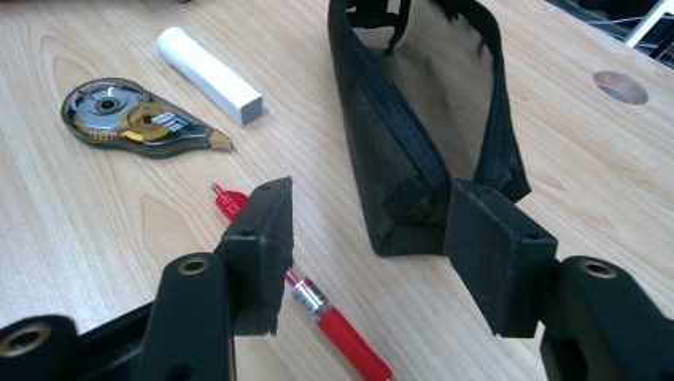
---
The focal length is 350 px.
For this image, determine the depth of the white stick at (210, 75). 227mm.
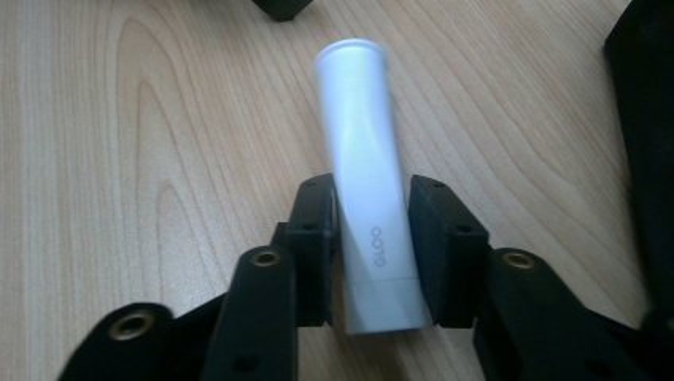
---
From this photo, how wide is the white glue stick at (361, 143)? 18mm.
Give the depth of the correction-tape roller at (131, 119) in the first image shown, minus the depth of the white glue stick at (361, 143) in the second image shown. 112mm.
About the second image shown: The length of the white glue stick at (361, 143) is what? 80mm.
